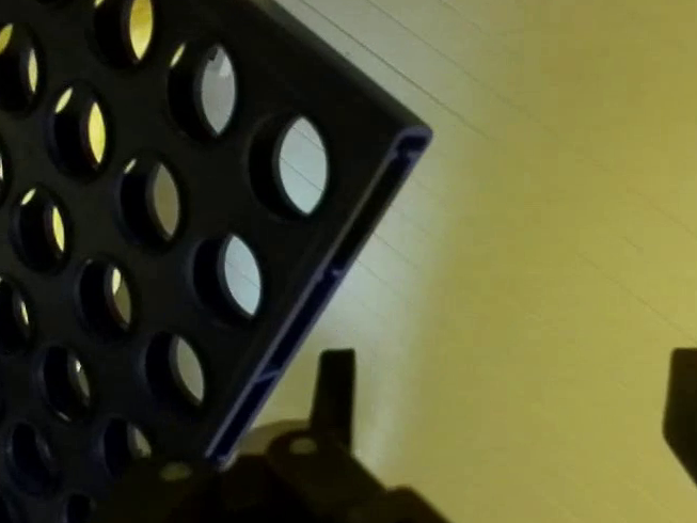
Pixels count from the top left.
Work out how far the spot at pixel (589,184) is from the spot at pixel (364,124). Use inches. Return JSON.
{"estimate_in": 53.9}
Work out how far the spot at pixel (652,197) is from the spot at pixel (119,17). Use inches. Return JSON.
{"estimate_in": 53.0}
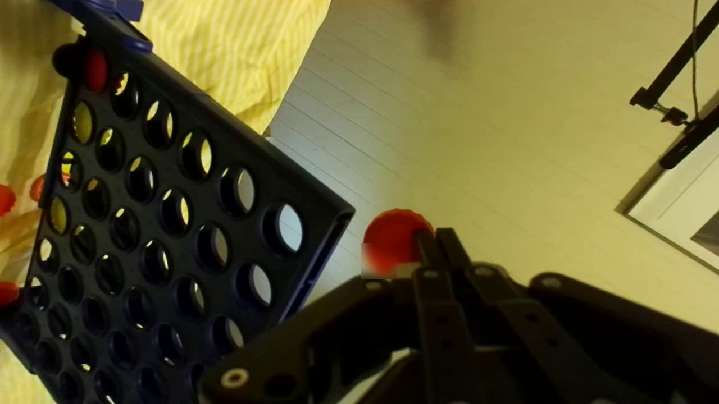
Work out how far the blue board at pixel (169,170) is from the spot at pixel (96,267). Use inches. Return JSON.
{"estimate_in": 3.9}
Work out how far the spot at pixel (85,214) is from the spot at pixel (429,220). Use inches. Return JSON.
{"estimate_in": 53.9}
